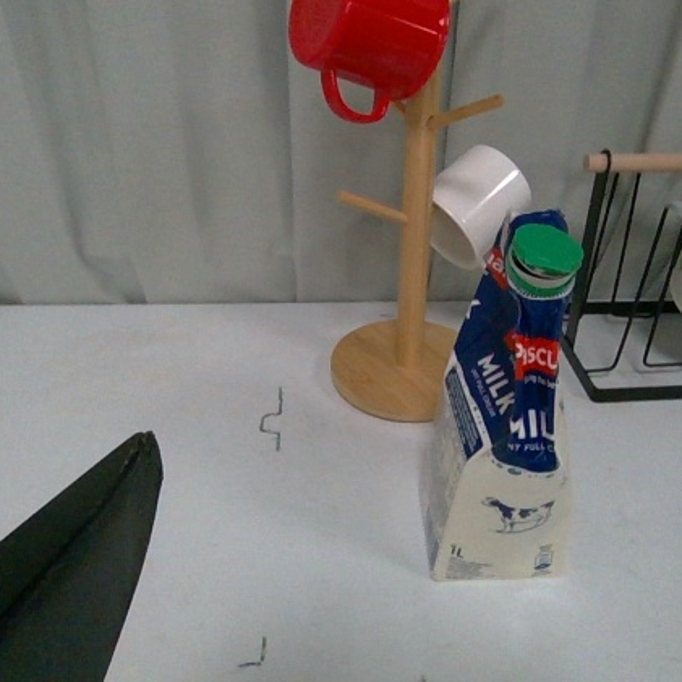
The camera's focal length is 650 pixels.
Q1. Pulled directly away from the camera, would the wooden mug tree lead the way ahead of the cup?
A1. yes

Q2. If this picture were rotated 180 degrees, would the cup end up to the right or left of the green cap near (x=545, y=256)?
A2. right

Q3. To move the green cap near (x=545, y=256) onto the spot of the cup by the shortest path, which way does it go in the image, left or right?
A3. left

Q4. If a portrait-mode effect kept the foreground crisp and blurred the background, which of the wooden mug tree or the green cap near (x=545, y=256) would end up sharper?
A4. the green cap

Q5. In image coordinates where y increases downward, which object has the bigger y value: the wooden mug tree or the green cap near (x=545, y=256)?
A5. the wooden mug tree

